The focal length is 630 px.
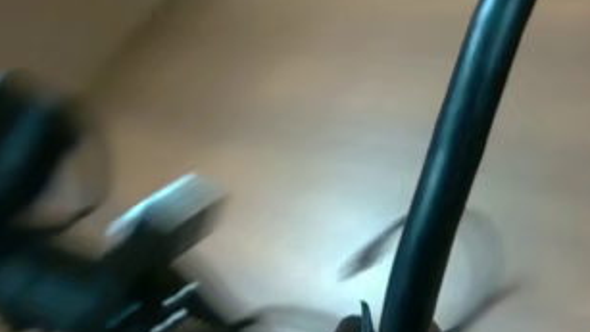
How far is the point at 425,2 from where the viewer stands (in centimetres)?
69.1

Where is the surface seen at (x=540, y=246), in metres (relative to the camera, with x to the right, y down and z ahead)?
(0.192, 0.064, 0.469)

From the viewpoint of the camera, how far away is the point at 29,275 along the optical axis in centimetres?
35.2

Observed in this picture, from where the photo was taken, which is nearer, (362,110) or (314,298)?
(314,298)

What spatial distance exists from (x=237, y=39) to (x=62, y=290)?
0.538 metres

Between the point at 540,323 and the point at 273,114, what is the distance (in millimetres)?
382

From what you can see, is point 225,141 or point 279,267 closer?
point 279,267

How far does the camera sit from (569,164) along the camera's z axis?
49.2cm

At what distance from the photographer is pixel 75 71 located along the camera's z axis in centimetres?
92.5

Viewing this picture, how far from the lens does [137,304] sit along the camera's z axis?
357 millimetres

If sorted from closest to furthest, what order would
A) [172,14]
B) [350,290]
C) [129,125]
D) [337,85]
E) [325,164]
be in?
[350,290], [325,164], [337,85], [129,125], [172,14]

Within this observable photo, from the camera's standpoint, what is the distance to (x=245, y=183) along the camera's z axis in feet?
2.218

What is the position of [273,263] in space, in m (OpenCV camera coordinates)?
(-0.017, 0.090, 0.598)

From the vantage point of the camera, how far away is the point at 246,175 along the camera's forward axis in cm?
68.0

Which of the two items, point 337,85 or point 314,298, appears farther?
point 337,85

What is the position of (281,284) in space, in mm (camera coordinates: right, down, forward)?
(-9, 107, 580)

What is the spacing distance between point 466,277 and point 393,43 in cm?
29.8

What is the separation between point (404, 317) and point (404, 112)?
21.88 inches

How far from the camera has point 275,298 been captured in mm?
575

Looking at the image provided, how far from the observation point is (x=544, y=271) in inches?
18.02

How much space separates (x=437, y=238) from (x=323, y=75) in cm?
64.5

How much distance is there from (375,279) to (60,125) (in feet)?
0.913

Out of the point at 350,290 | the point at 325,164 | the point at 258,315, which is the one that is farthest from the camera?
the point at 325,164
